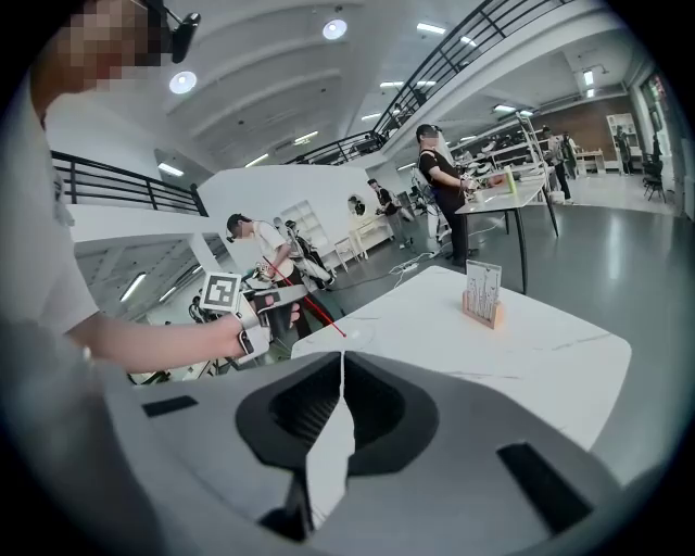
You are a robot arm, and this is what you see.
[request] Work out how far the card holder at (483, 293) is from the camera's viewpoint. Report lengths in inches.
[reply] 12.2 inches
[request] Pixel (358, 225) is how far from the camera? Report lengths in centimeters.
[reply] 390.2 centimeters
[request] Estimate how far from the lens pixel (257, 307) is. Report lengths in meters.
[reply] 0.269 meters
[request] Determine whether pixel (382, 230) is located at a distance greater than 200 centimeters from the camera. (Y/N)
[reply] Y
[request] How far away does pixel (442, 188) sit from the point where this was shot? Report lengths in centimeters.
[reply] 137.8 centimeters
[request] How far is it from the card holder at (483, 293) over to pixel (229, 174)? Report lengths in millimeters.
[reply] 4796 millimeters
